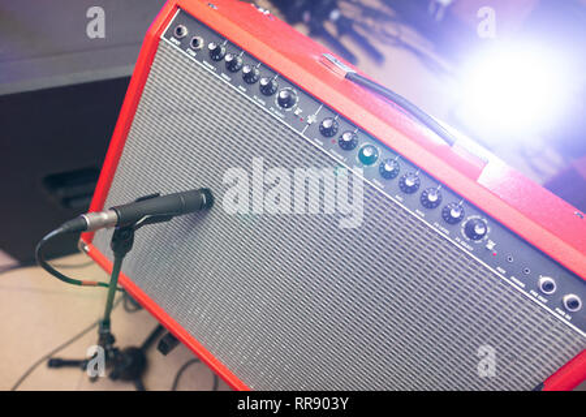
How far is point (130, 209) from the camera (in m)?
0.605
